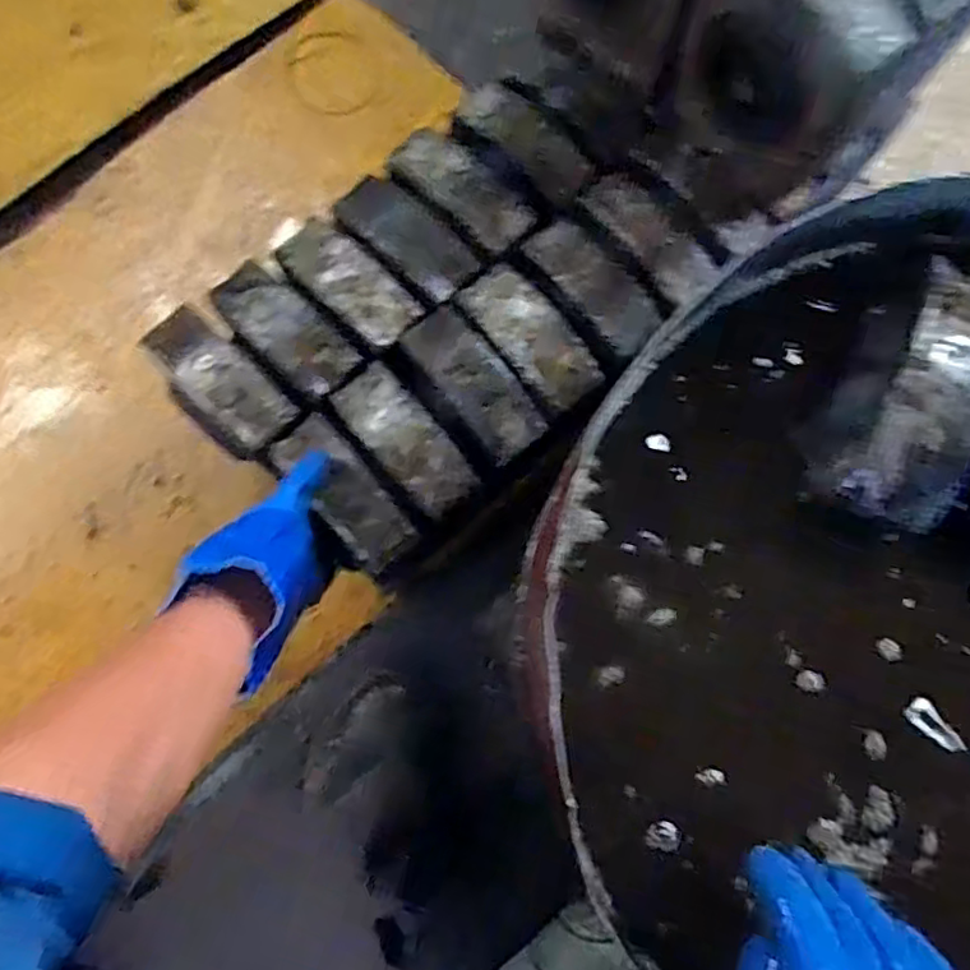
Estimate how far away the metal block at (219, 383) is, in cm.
69.8
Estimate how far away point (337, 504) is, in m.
0.65
